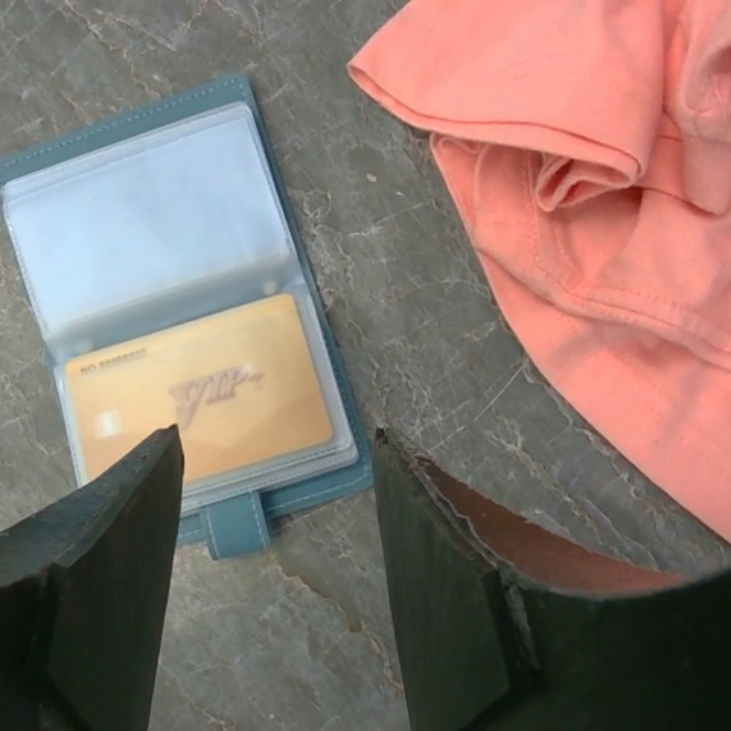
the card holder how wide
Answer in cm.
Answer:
9.9 cm.
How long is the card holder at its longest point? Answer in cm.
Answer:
16.6 cm.
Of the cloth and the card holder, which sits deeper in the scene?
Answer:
The card holder.
